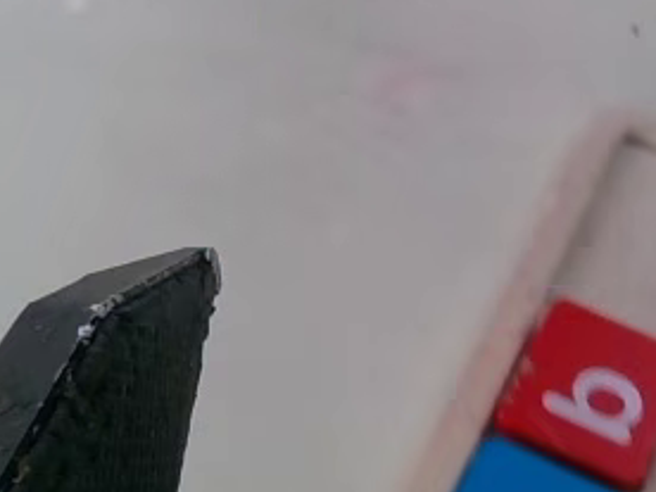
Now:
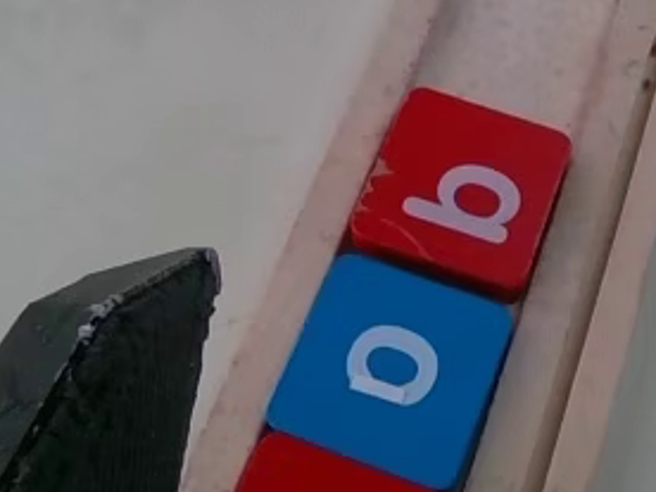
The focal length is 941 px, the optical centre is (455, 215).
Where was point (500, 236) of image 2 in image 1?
[623, 436]
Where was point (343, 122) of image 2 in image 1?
[492, 319]
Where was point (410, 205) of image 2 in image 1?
[547, 399]
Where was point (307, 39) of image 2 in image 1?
[463, 240]
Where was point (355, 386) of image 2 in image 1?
out of view
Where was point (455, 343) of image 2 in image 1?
out of view
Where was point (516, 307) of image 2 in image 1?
out of view
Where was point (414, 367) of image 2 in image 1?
out of view
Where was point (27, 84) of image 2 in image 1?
[226, 254]
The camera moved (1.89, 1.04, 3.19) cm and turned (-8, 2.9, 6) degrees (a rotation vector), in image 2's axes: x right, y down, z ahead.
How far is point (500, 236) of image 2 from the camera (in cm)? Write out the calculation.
In image 1: (623, 436)
Lens distortion: small
With the camera's turn undone = (623, 436) rotated by (8, -2.9, -6) degrees = (586, 284)
Disparity in x = 586 - 500 = 86 px
Pixels from centre = 586 - 455 = 131 px
Depth = (focal length * move right - pixels from centre * move ahead) / disparity = (941 * 1.89 - 131 * 3.19) / 86 = (1778.49 - 417.89) / 86 = 1360.6 / 86 = 15.8 cm
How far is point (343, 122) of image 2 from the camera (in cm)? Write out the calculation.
In image 1: (492, 319)
Lens distortion: small
With the camera's turn undone = (492, 319) rotated by (8, -2.9, -6) degrees = (448, 185)
Disparity in x = 448 - 343 = 105 px
Pixels from centre = 448 - 455 = -7 px
Depth = (focal length * move right - pixels from centre * move ahead) / disparity = (941 * 1.89 - (-7) * 3.19) / 105 = (1778.49 - (-22.33)) / 105 = 1800.82 / 105 = 17.2 cm
